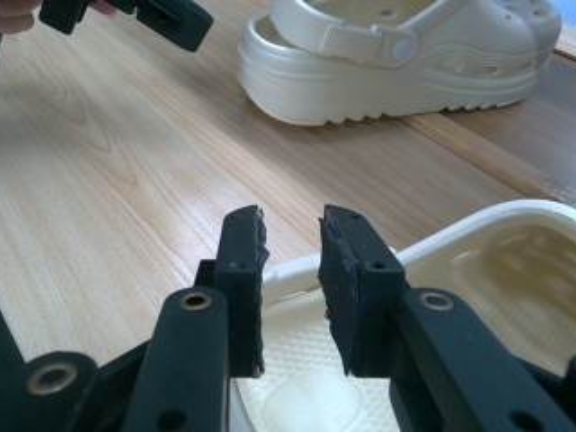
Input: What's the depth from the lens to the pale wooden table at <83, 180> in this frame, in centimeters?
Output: 25.2 cm
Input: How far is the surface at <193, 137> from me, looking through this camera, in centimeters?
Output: 28.7 cm
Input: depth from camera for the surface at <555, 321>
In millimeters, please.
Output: 222 mm
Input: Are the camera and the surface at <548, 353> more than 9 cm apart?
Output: Yes
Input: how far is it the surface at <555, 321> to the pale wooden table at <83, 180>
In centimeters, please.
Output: 29.4 cm
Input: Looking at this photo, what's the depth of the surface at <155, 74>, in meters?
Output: 0.333 m
